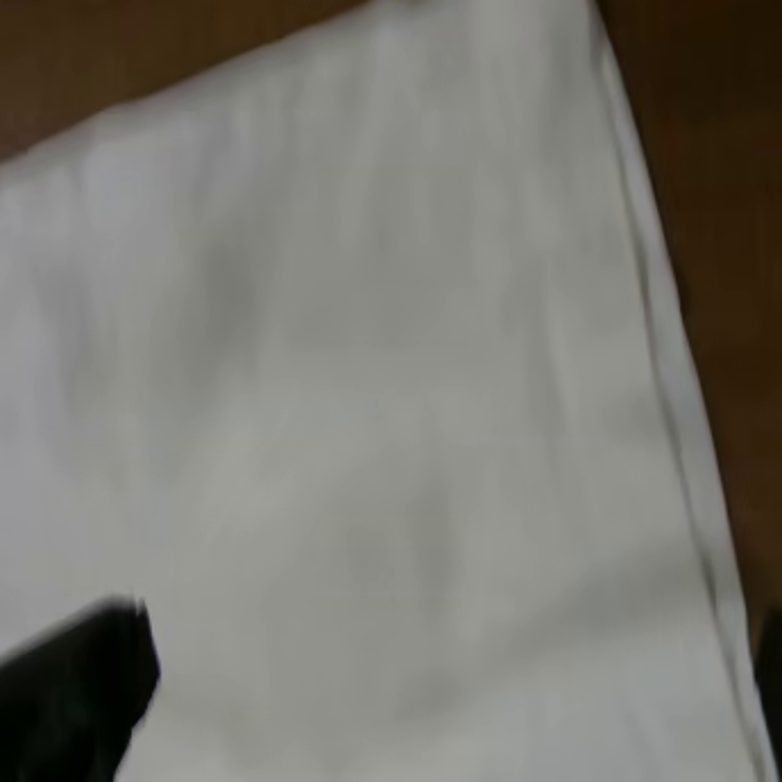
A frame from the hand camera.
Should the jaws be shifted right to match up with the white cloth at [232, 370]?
Nope.

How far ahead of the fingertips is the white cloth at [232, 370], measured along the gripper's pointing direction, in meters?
Roughly 0.128m.

